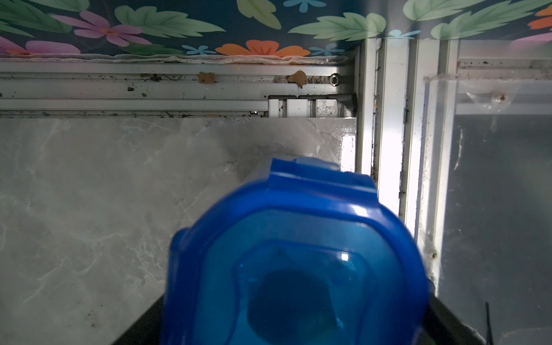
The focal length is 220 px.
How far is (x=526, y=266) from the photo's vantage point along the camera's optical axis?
217 millimetres

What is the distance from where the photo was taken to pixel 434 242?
21.4 centimetres

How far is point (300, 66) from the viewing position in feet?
0.77

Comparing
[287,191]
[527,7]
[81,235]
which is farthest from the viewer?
[81,235]

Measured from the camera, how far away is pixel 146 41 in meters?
0.20

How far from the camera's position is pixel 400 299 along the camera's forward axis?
65 mm

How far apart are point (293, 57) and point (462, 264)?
0.28m

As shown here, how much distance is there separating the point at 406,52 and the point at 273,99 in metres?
0.13

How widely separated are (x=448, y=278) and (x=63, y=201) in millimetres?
391

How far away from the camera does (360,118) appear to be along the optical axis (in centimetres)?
20.3

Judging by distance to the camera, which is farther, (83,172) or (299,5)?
(83,172)

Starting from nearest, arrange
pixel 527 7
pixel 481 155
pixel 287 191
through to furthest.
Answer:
pixel 287 191 < pixel 527 7 < pixel 481 155

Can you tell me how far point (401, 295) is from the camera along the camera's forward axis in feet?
0.21

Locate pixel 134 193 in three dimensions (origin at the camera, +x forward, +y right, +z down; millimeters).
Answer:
(217, -134, 18)

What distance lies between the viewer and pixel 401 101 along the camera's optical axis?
0.19m

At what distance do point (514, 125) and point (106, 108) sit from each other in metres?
0.42

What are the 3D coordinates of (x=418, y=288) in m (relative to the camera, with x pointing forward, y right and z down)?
(0.064, 0.044, 0.033)

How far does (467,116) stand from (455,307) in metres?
0.19

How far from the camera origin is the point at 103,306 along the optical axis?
0.785 feet

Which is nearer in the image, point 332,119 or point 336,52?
point 332,119

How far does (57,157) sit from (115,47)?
111 millimetres

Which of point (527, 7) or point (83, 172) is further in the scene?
point (83, 172)

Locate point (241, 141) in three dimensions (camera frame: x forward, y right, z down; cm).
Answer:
(20.6, -3.1, -2.8)
